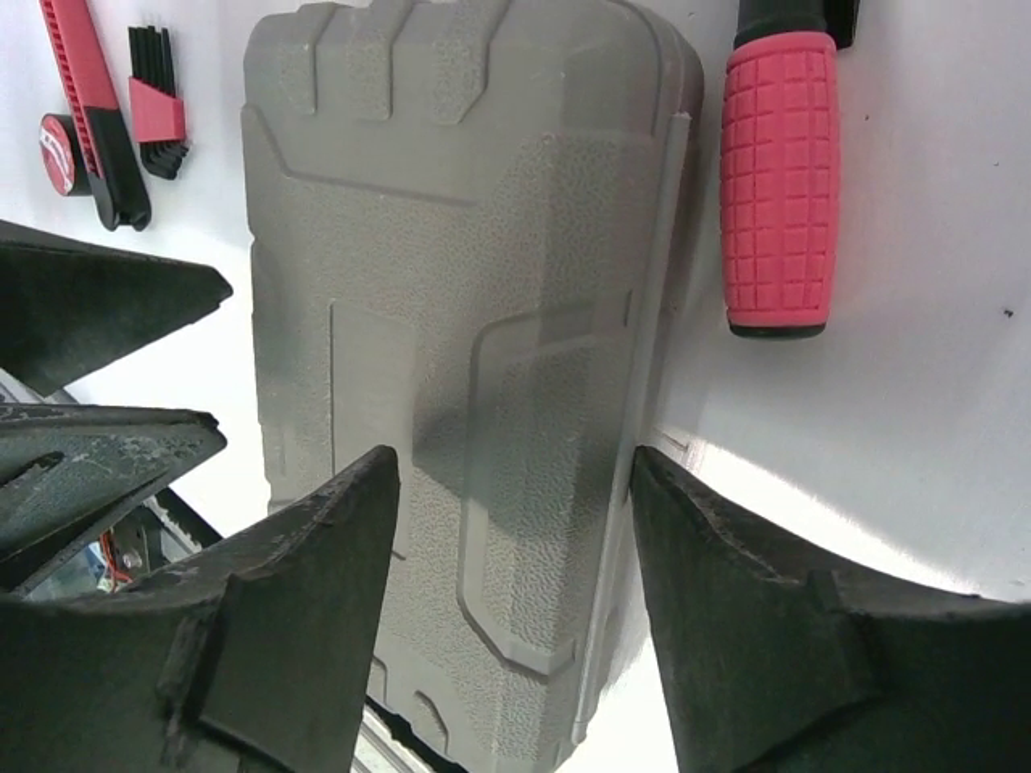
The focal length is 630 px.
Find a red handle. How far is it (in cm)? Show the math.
Position in the image: (782, 153)
Edges: (781, 34), (781, 332)
Apparent size = 332 - 34 = 298 px
Real size: about 5.4 cm
Distance = focal length * real size / apparent size = 630 * 5.4 / 298 = 11.4 cm
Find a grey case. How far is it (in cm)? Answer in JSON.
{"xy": [467, 161], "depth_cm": 12.6}
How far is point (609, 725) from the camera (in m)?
0.204
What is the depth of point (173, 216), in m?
0.299
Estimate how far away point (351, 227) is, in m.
0.152
